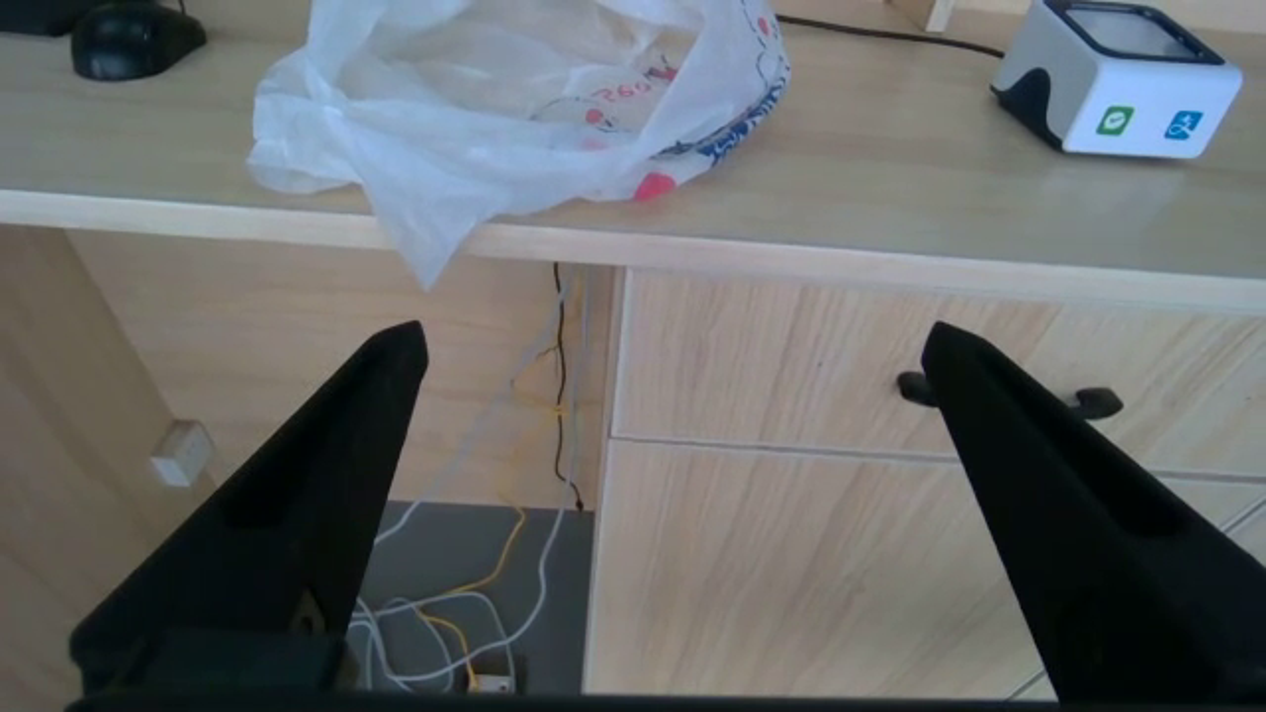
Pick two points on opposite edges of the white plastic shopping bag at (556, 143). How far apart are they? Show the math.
Actual span ≈ 23.6 cm
Edges: (256, 143), (738, 143)
Span in the image = 738 - 256 = 482 px
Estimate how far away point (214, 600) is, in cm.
7.0
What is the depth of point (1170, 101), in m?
0.406
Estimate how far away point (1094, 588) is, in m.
0.085
